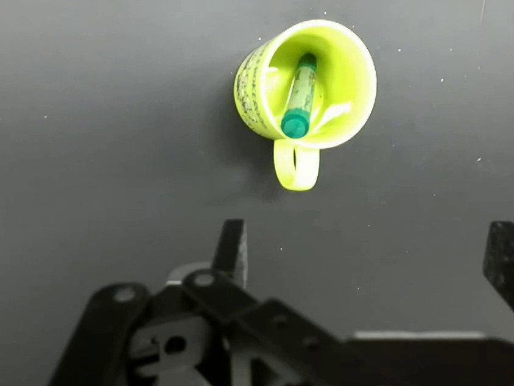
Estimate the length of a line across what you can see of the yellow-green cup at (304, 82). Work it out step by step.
True span ~ 8.5 cm
Endpoints: (276, 36), (341, 144)
Apparent span = sqrt((341 - 276)**2 + (144 - 36)**2) = 126 px
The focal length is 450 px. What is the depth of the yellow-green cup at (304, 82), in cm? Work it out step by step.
Distance = focal length * true span / apparent span = 450 * 8.5 / 126 = 30.4 cm
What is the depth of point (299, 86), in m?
0.325
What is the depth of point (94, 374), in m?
0.083
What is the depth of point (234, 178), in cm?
39.6
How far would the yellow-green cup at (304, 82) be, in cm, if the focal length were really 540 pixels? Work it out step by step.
Distance = focal length * true span / apparent span = 540 * 8.5 / 126 = 36.4 cm
